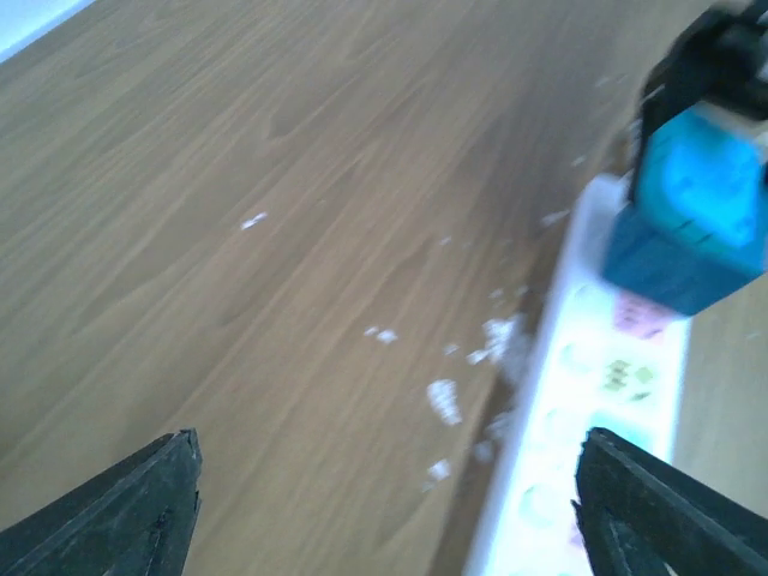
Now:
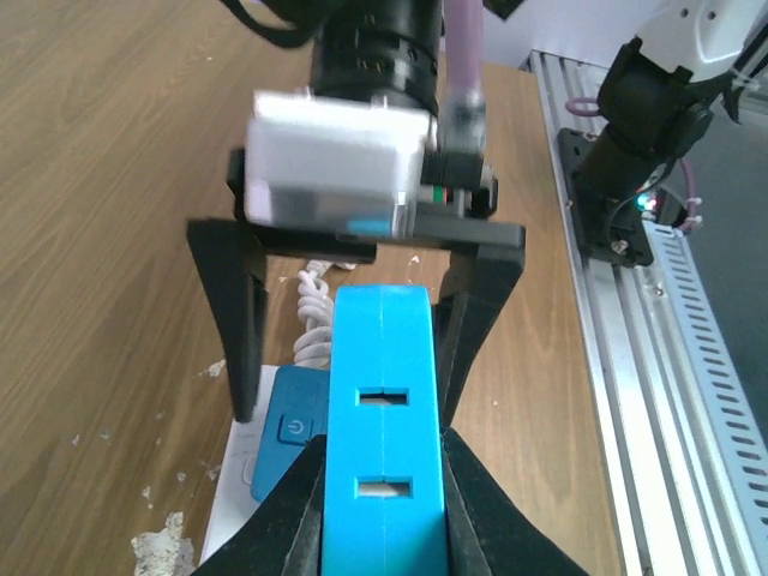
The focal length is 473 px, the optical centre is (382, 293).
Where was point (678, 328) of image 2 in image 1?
out of view
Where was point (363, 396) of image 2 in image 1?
moved
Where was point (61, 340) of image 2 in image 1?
[432, 165]
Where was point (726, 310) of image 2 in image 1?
out of view
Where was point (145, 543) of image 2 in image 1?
[497, 326]
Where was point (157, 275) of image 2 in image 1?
[503, 132]
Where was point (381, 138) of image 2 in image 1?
out of view
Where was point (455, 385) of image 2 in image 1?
moved
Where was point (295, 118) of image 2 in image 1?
moved
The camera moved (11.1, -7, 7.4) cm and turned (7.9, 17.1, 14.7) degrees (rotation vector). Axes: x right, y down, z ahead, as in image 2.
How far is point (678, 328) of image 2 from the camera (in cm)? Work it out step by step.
Match in image 1: out of view, so can't triangulate
Estimated depth ≈ 39.5 cm
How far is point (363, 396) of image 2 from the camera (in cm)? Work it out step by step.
Match in image 1: it moved, so can't triangulate
Estimated depth ≈ 8.0 cm
